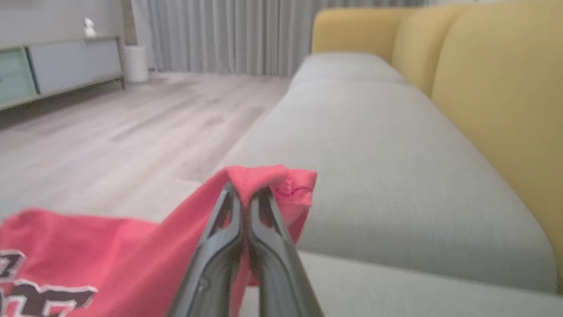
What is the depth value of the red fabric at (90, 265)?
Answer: Approximately 0.8 ft.
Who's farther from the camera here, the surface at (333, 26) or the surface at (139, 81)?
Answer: The surface at (139, 81).
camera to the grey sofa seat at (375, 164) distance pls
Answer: Approximately 2.0 ft.
